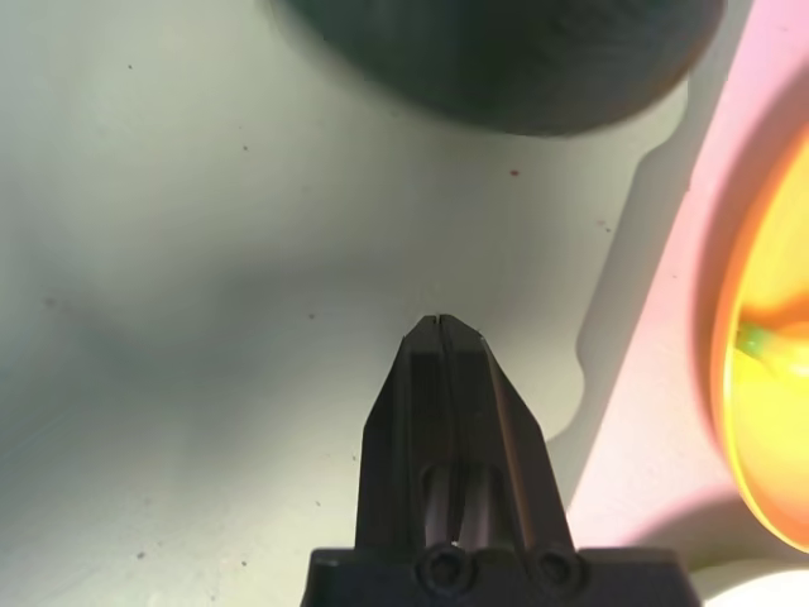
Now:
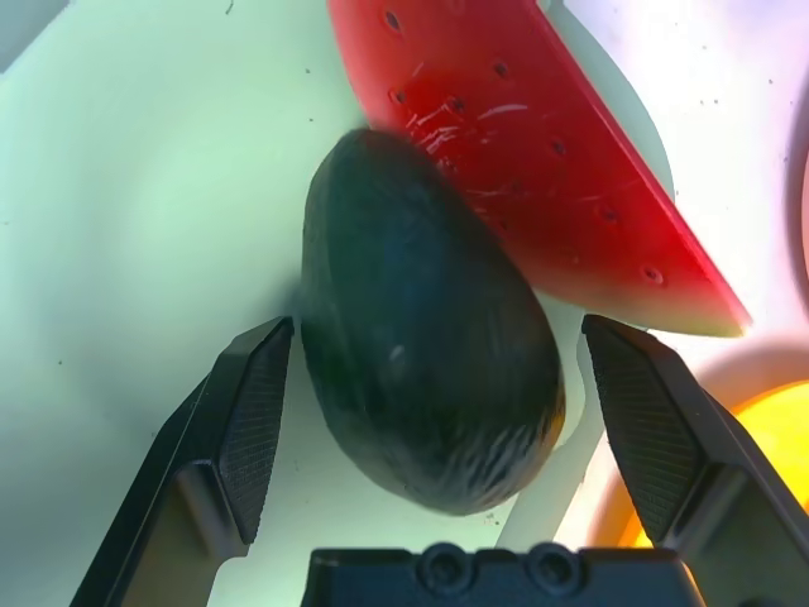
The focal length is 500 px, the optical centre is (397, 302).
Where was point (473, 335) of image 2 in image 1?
out of view
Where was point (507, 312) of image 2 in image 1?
out of view
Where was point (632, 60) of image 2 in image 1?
out of view
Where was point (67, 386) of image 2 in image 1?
[158, 128]
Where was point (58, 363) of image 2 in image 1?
[144, 104]
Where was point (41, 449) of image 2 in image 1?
[150, 198]
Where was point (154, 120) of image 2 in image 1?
out of view
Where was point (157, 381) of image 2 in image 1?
[246, 113]
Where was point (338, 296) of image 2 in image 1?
out of view
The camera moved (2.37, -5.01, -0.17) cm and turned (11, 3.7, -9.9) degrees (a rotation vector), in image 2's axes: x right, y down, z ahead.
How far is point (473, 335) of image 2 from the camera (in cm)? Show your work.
Same point in image 1: out of view, so can't triangulate
Depth ≈ 9.9 cm
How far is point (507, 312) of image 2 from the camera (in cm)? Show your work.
Same point in image 1: out of view, so can't triangulate
Depth ≈ 10.2 cm
